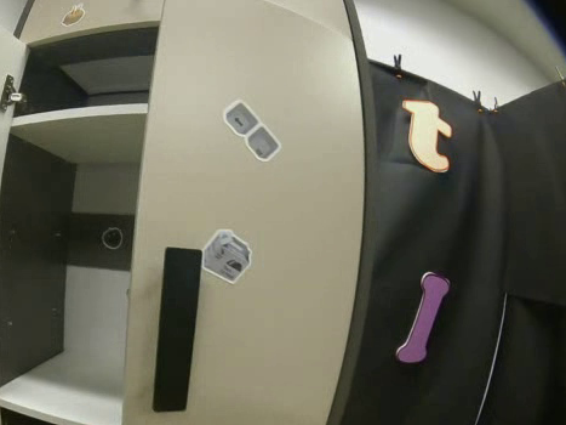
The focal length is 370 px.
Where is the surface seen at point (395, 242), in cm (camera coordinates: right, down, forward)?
(32.3, 6.9, 100.2)

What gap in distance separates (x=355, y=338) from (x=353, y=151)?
231 mm

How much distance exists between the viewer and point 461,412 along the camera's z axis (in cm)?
93.5

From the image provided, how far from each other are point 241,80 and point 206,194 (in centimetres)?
15.2

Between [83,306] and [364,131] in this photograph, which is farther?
[83,306]

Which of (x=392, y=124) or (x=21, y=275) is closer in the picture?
(x=21, y=275)

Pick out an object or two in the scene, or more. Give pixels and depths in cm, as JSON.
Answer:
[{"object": "cabinet", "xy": [107, 226], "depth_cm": 68.3}]

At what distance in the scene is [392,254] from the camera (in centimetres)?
99.6

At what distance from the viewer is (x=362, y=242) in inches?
15.39

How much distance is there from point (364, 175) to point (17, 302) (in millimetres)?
550

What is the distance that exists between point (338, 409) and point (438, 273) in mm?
770

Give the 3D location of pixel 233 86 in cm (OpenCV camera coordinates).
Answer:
(-3.6, -14.9, 34.9)

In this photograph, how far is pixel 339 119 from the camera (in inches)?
16.08

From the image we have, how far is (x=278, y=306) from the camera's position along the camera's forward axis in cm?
33.9

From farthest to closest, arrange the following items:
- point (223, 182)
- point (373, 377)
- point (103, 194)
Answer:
point (373, 377)
point (103, 194)
point (223, 182)

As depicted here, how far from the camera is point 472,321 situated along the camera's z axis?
99.9 centimetres

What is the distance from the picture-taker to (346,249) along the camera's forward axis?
15.09 inches

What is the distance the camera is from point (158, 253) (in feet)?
0.928
